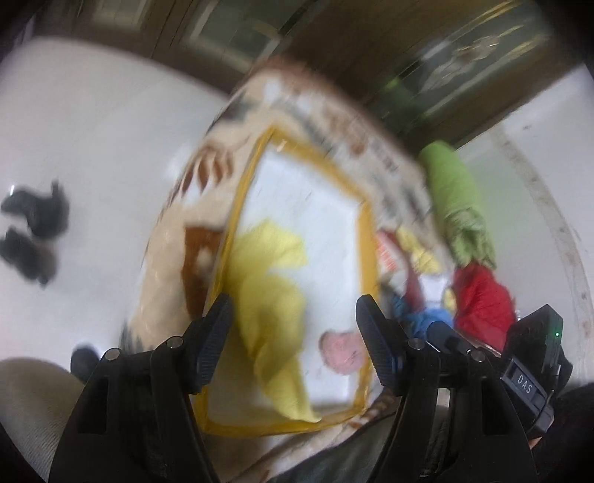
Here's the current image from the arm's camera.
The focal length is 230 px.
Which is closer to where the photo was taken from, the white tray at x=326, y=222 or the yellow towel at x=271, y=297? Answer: the yellow towel
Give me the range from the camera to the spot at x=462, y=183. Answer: ~55.8 centimetres
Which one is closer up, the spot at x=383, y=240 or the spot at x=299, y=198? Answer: the spot at x=299, y=198
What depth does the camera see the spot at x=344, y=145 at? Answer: ~41.4 centimetres
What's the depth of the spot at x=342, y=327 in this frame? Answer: ~24.8 centimetres
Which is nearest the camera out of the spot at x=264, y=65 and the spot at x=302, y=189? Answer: the spot at x=302, y=189
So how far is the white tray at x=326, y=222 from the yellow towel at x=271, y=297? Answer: ~16.5 centimetres
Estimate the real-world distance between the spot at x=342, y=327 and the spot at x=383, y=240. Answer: ~15.4 centimetres
